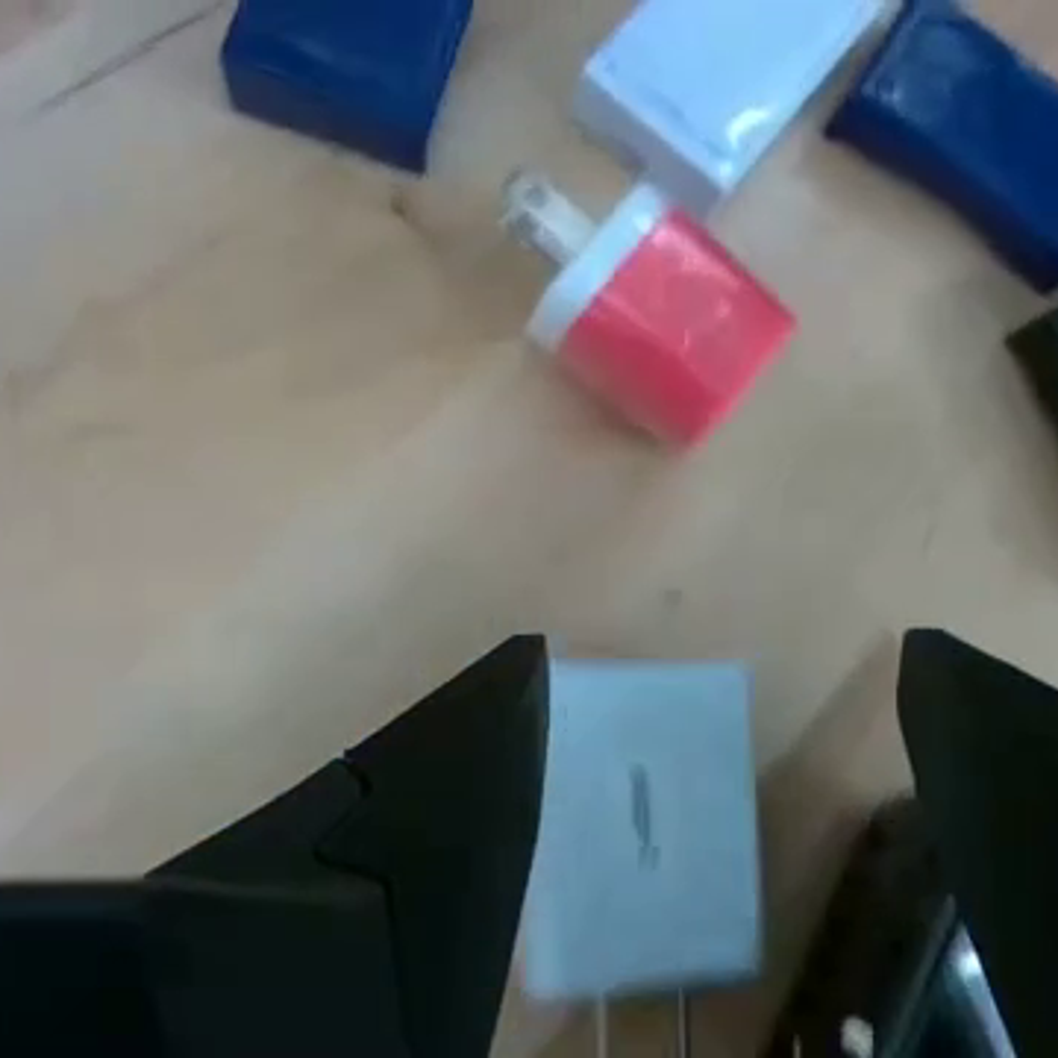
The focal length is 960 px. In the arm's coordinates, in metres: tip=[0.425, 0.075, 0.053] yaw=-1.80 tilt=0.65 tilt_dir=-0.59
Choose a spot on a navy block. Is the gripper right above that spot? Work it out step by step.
Navy block: pixel (950, 116)
Where the gripper would land: (660, 709)
Error right in the image ≈ 0.061 m
Error up in the image ≈ 0.120 m
Image right, in the arm's axes = (cos(yaw), sin(yaw)) = (cos(-1.80), sin(-1.80)) = (-0.227, -0.974)
Image up, in the arm's axes = (-sin(yaw), cos(yaw)) = (0.974, -0.227)
Move = error right × image right + error up × image up = 0.061 × (-0.227, -0.974) + 0.120 × (0.974, -0.227) = (0.103, -0.087) m
New position = tip + move = (0.425, 0.075) + (0.103, -0.087) = (0.528, -0.012) m
Distance to move = √(0.103² + (-0.087)²) = 0.135 m
Lined up (within 0.02 m)? 0.135 ≥ 0.02, so no
